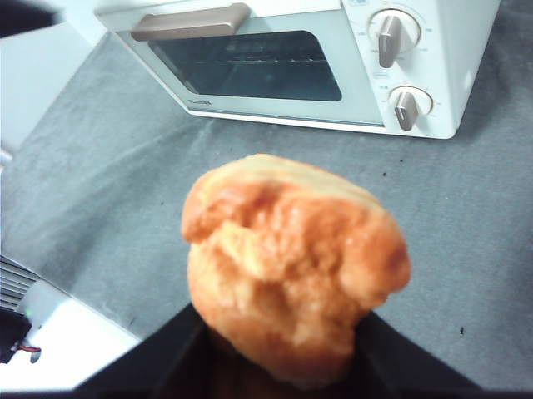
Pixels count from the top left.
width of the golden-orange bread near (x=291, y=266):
48 millimetres
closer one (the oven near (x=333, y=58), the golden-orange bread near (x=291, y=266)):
the golden-orange bread
